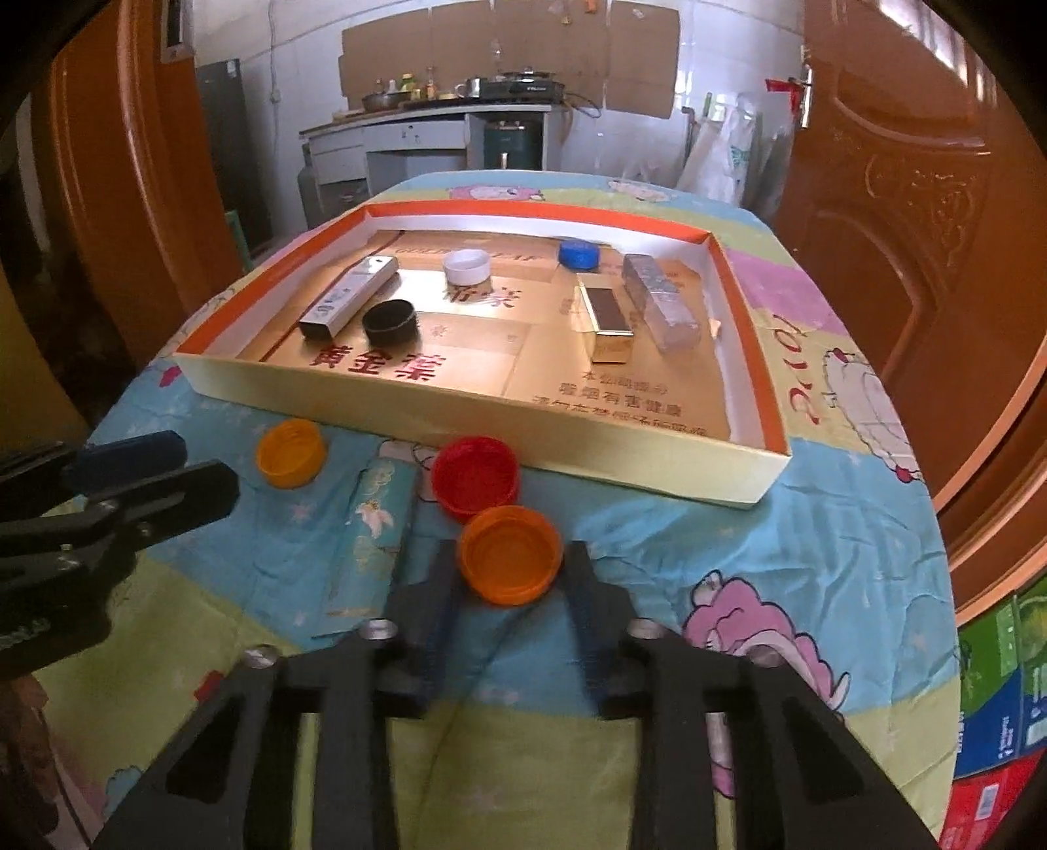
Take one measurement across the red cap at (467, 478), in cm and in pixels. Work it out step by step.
Actual span ≈ 3.1 cm
Opposite edges: (432, 493), (516, 458)
Apparent span = √((516 - 432)² + (493 - 458)²) = 91 px
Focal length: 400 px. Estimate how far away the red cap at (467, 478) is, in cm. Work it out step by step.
Distance = focal length · actual span / apparent span = 400 · 3.1 / 91 = 13.6 cm
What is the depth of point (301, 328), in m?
0.21
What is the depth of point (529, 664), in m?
0.10
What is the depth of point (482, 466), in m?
0.14
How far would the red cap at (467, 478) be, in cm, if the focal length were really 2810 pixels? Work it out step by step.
Distance = focal length · actual span / apparent span = 2810 · 3.1 / 91 = 95.7 cm
